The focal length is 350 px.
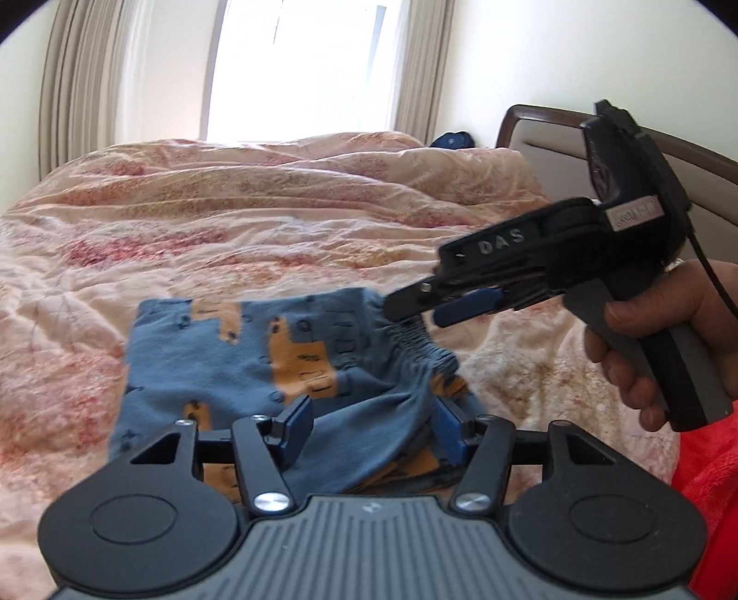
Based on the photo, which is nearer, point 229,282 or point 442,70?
point 229,282

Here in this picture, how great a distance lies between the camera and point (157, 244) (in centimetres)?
41.1

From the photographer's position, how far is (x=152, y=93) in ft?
5.527

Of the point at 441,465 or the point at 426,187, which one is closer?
the point at 441,465

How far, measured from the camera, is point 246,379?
0.195 m

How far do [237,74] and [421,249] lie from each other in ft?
9.922

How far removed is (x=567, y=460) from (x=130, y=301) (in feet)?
1.142

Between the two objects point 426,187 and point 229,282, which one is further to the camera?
point 426,187

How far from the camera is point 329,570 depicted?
0.044 metres

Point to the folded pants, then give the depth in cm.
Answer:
(240, 365), 20.2 cm

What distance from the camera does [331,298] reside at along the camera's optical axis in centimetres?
25.4

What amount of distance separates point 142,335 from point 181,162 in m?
0.884

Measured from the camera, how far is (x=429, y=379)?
0.193m

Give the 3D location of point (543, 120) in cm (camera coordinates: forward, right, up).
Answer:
(143.5, 91.4, 107.2)

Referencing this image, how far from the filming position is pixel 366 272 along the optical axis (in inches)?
15.12

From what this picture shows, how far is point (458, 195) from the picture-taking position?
2.665 ft

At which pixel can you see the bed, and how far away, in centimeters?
[277, 217], 52.2 centimeters

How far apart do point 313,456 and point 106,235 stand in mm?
486

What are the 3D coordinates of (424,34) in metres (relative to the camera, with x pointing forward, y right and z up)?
(2.054, 0.421, 2.341)
